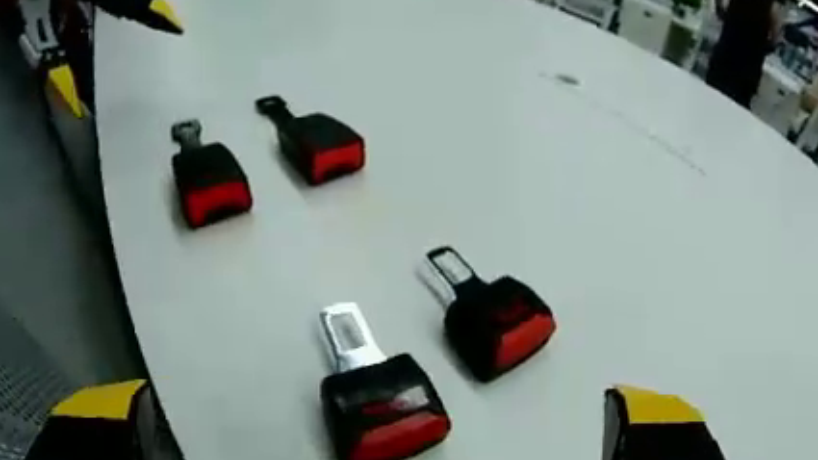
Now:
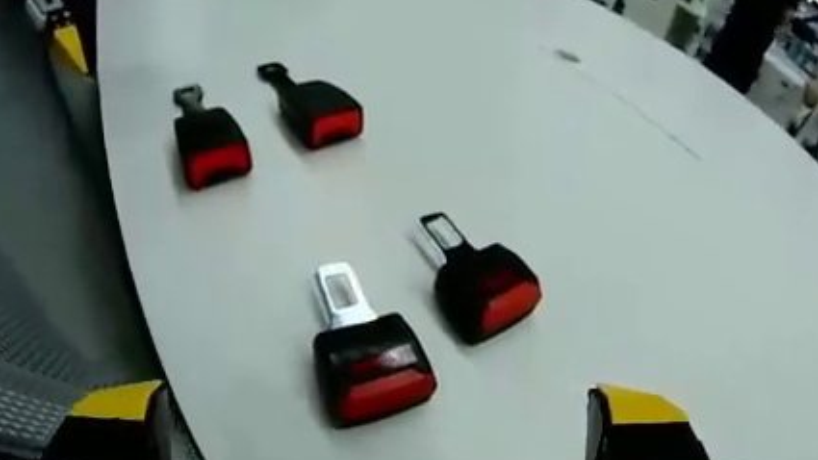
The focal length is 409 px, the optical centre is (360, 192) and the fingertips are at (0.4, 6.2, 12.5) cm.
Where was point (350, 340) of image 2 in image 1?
[359, 383]
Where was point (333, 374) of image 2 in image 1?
[343, 419]
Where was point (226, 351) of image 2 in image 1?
[231, 397]
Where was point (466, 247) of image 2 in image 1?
[476, 281]
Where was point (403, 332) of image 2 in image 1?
[414, 373]
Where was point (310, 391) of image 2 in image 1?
[319, 438]
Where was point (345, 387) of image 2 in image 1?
[356, 433]
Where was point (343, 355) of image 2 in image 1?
[352, 399]
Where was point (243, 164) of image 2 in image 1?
[243, 201]
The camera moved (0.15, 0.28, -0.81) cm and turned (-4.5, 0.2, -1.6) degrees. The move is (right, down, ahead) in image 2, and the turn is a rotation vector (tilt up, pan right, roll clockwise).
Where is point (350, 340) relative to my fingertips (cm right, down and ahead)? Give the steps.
Match in image 1: (359, 383)
Lens distortion: small
Corrected for the turn = (359, 383) rotated by (4.5, -0.2, 1.6) degrees = (353, 345)
Parallax in y = 345 − 340 = 5 px, too small to triangulate
Depth ≈ 19.0 cm
Right of the camera ≈ -0.5 cm
Down from the camera ≈ 7.2 cm
From the fingertips = (right, down, depth) − fingertips = (-0.5, 7.2, 19.0) − (0.4, 6.2, 12.5) = (-0.9, 1.0, 6.5) cm
Between the fingers? no
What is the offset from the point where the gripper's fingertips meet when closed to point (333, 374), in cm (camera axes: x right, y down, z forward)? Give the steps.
Match in image 1: (343, 419)
Lens distortion: too large to triangulate
Depth ≈ 17.8 cm
Right of the camera ≈ -1.3 cm
Down from the camera ≈ 8.5 cm
From the fingertips = (right, down, depth) − fingertips = (-1.3, 8.5, 17.8) − (0.4, 6.2, 12.5) = (-1.7, 2.3, 5.3) cm
Between the fingers? no
